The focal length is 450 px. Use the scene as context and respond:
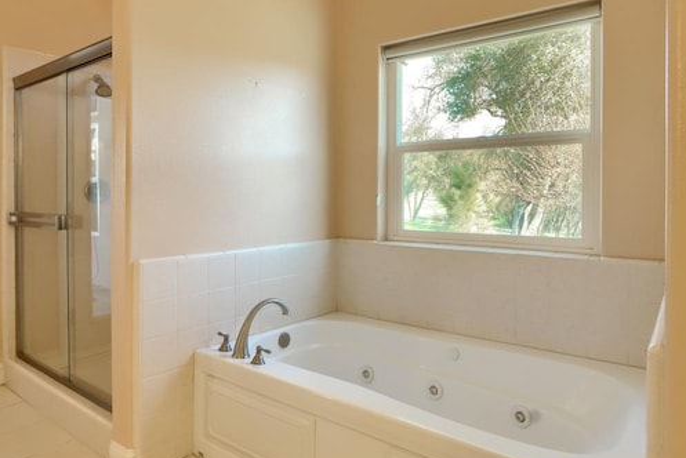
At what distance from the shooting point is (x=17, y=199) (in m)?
2.80

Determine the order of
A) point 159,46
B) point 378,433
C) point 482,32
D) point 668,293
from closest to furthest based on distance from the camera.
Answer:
point 668,293, point 378,433, point 159,46, point 482,32

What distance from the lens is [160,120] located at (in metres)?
1.91

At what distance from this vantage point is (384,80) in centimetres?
267

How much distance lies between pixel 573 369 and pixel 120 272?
196cm

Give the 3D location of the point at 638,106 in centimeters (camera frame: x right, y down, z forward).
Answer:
(124, -51, 184)

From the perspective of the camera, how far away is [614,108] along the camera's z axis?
190 centimetres

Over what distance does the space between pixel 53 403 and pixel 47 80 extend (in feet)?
5.80

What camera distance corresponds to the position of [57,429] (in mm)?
2305

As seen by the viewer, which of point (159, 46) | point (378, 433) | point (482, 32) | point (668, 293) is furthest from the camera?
point (482, 32)

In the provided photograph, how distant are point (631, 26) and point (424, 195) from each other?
1250 millimetres

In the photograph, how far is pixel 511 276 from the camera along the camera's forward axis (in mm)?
2173

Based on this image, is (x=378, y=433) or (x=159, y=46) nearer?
(x=378, y=433)

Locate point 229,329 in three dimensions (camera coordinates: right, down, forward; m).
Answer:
(-0.55, 0.49, 2.21)

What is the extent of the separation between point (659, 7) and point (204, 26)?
76.5 inches

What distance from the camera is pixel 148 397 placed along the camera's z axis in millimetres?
1920

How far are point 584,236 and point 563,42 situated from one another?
3.09ft

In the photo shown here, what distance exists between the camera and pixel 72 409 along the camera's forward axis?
2.26m

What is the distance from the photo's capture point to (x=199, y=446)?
207 centimetres

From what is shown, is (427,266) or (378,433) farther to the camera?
(427,266)

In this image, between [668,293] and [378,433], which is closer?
[668,293]

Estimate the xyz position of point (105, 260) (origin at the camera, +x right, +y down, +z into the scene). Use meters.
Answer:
(-1.14, 0.15, 2.19)

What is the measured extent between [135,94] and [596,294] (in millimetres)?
2135
